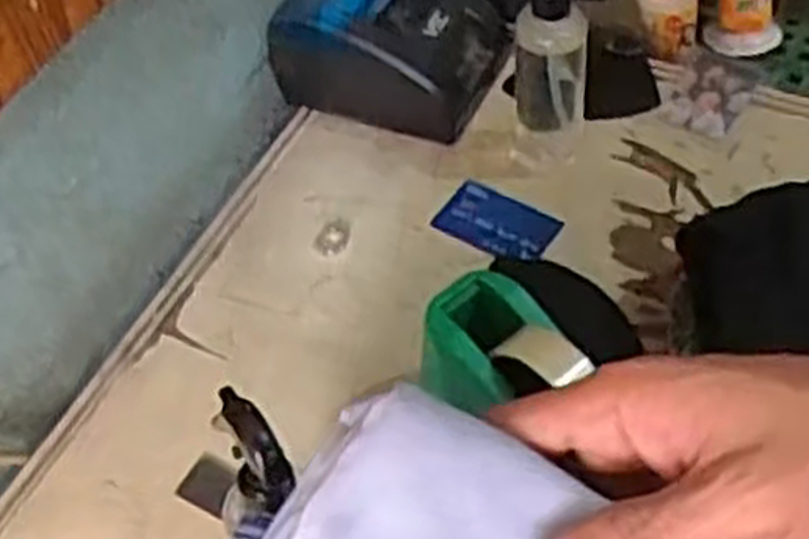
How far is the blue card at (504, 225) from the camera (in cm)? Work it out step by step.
Edges: (445, 202), (547, 249)
True size ≈ 8.0 cm
Apparent size = √((547 - 445)² + (249 - 202)²) = 112 px
Focal length ≈ 1190 px
Distance = focal length · true size / apparent size = 1190 · 8.0 / 112 = 85.0 cm
